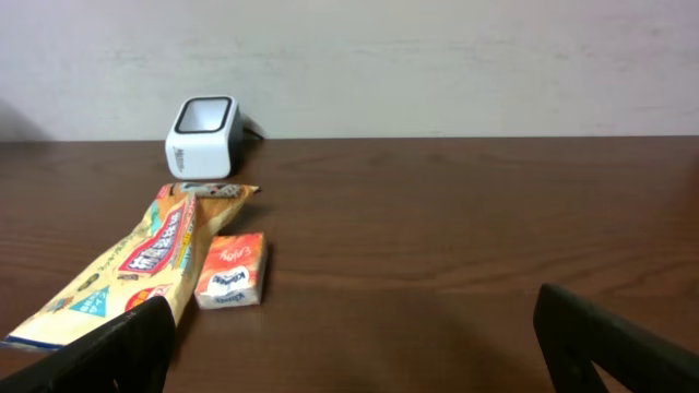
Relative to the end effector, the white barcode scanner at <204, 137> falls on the left.
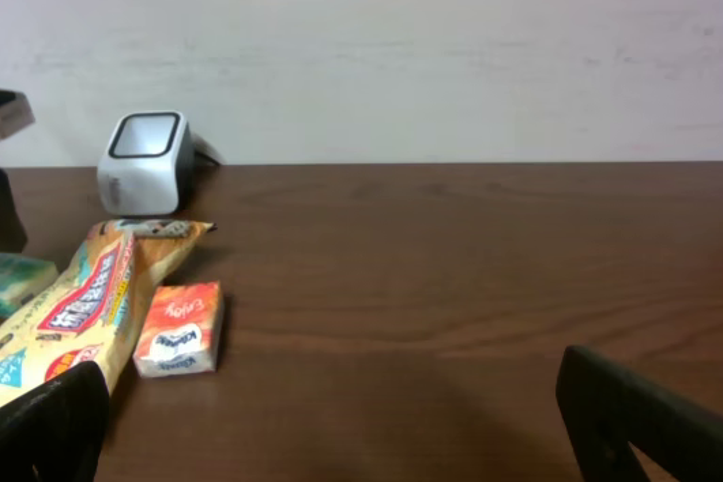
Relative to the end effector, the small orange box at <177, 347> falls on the left.
